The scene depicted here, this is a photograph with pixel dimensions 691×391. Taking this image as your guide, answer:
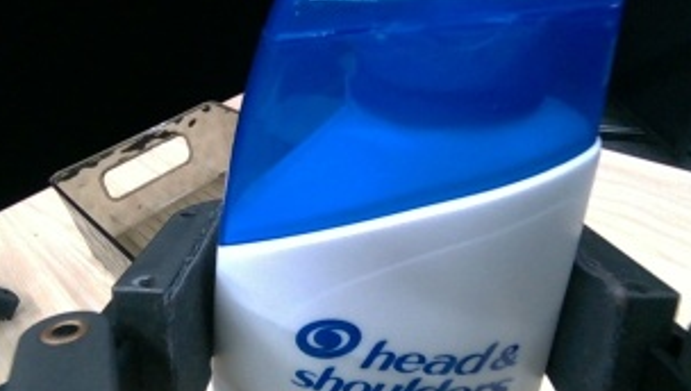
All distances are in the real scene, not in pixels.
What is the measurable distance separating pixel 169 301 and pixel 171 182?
1.322ft

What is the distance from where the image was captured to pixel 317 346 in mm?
71

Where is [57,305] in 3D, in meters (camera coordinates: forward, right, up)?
(0.363, -0.219, -0.084)

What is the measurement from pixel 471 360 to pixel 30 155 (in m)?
0.949

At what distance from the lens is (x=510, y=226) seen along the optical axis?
6.4 centimetres

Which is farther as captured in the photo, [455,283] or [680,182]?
[680,182]

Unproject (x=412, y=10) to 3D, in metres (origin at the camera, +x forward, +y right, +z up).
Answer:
(0.057, 0.008, 0.021)

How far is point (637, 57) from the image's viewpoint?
1.496 m

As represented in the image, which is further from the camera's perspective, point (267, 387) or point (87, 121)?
point (87, 121)

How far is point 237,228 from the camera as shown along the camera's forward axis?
7.0 centimetres

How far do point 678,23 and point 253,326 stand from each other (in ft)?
5.118

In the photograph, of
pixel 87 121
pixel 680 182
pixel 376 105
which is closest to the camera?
pixel 376 105

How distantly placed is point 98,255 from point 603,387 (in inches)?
15.41

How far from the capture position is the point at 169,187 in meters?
0.445

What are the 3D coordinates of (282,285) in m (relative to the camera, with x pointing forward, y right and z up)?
(0.069, -0.009, -0.013)

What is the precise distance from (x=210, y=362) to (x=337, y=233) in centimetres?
3.7

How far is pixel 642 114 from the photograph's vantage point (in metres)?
1.511

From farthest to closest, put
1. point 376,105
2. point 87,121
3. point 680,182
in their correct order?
point 87,121, point 680,182, point 376,105

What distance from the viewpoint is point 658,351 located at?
0.227ft

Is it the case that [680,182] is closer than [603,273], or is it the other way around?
[603,273]

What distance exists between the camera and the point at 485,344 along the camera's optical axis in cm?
7.1

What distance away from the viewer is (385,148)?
0.205 ft

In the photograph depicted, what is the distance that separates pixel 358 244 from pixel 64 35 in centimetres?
91.6
